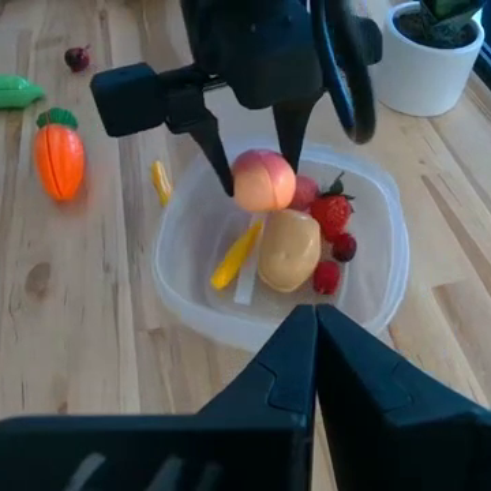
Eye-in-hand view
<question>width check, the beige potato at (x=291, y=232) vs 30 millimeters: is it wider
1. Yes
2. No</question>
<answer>1. Yes</answer>
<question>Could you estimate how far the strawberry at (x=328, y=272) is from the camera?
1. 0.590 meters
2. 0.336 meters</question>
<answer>2. 0.336 meters</answer>
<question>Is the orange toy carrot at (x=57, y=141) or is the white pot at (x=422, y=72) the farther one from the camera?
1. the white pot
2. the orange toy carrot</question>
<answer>1. the white pot</answer>
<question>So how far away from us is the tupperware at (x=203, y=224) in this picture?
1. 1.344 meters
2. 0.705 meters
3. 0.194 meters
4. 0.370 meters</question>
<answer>4. 0.370 meters</answer>
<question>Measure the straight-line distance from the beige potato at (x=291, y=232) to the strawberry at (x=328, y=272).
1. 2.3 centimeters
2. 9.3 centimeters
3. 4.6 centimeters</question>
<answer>3. 4.6 centimeters</answer>
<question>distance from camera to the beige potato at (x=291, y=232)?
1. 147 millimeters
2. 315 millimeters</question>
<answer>2. 315 millimeters</answer>
